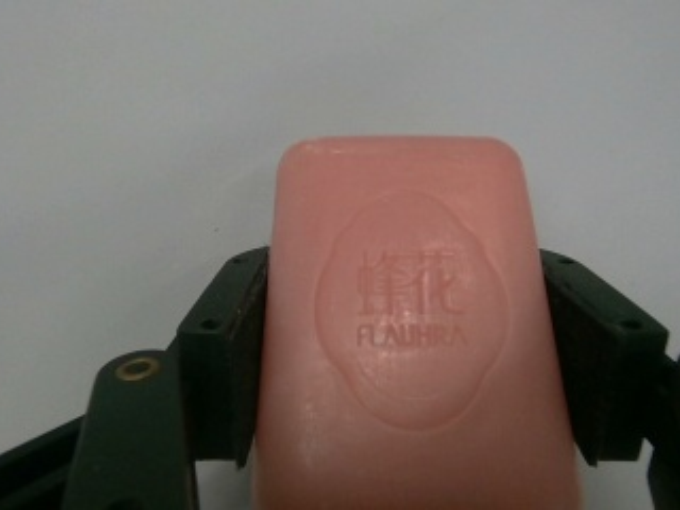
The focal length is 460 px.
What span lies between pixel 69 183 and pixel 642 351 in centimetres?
13.8

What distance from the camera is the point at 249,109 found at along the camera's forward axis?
136 mm

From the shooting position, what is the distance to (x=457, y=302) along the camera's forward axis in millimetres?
70

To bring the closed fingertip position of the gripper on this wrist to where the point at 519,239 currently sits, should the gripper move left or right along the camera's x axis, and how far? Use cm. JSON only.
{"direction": "right", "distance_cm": 1.8}

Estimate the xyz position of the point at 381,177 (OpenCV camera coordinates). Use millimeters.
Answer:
(7, -13, 80)

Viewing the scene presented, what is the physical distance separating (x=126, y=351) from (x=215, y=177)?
1.98 inches

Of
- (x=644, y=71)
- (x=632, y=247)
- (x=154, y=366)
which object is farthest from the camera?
(x=644, y=71)

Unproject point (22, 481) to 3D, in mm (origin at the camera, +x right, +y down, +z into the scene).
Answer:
(-42, 30, 61)

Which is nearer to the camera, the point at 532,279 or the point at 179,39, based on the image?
the point at 532,279

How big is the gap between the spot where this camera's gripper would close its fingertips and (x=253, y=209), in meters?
0.041

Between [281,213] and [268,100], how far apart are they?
0.071m

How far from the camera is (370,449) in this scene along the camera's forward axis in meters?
0.065

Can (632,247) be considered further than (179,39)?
No

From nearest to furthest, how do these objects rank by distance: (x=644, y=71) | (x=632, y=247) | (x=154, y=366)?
(x=154, y=366) → (x=632, y=247) → (x=644, y=71)

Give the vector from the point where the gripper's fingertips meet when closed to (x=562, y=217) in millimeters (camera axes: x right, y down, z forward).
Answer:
(46, -17, 4)

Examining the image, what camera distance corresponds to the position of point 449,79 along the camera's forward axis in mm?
138

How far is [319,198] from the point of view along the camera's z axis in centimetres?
7.8

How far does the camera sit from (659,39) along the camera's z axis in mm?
142

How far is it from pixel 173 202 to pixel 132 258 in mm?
18

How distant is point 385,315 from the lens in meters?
0.070

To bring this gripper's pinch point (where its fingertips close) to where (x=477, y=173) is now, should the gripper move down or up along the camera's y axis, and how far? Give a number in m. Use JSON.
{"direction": "up", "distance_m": 0.022}

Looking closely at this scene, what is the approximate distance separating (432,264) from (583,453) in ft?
0.125

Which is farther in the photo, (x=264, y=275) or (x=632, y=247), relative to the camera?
(x=632, y=247)

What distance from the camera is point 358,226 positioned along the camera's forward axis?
2.98 inches

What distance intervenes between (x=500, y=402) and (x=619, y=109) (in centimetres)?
10.8

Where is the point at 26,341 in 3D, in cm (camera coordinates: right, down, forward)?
(-7.4, 2.0, 11.0)

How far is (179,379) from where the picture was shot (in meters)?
0.064
